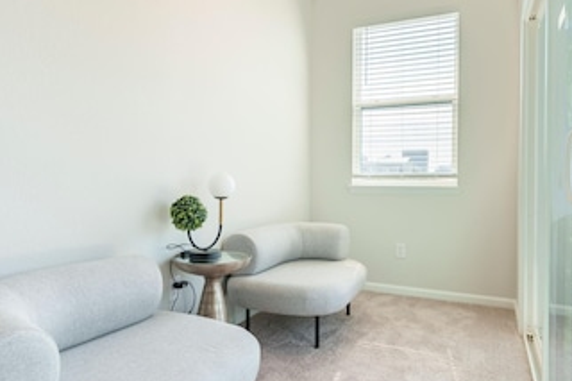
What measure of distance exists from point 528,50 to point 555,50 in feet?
2.12

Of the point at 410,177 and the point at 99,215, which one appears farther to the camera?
the point at 410,177

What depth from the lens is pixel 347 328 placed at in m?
2.80

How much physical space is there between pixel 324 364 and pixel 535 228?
4.91 ft

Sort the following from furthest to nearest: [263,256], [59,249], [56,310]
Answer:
[263,256] → [59,249] → [56,310]

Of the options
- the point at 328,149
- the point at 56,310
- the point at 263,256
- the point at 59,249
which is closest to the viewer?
the point at 56,310

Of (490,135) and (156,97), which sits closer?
(156,97)

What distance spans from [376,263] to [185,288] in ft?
6.07

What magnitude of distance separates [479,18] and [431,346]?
2.51 m

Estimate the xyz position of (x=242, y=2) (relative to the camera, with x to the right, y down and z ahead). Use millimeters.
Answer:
(-302, -1342, 2873)

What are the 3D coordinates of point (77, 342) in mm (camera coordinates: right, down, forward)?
(-766, 559, 1548)

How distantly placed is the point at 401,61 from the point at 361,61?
0.35m

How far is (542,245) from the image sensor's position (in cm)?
225

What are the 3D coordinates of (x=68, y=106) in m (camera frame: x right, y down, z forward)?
(-0.93, -0.37, 1.78)

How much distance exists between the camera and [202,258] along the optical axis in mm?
2205

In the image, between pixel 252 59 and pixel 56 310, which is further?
pixel 252 59

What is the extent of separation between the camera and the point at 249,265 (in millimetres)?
2552

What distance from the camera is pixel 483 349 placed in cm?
244

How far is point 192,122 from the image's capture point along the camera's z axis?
2.45 meters

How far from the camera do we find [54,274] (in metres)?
1.56

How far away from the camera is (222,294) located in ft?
7.62

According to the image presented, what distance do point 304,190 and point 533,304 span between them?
1.98 meters

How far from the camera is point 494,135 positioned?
125 inches
